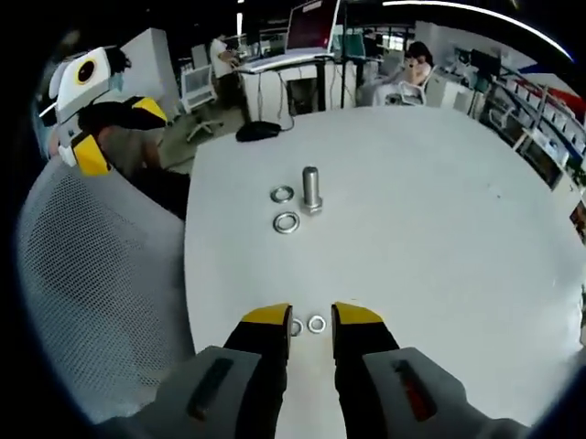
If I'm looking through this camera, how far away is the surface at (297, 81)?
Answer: around 77.0 inches
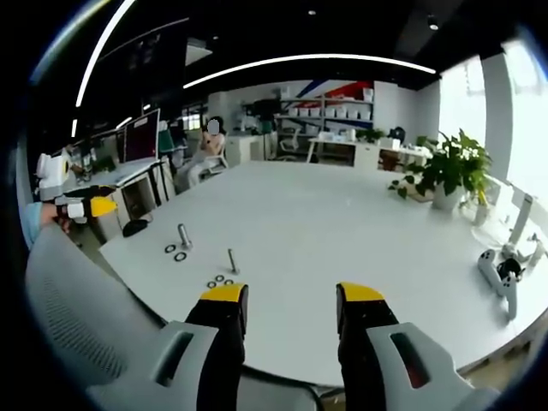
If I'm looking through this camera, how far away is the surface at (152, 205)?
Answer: around 74.6 inches
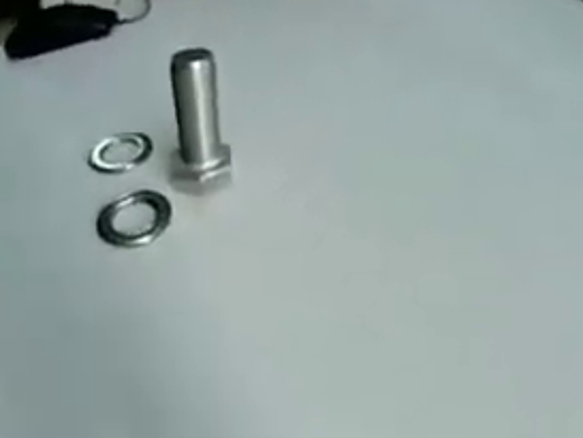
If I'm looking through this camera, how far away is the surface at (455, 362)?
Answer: around 6.2 inches
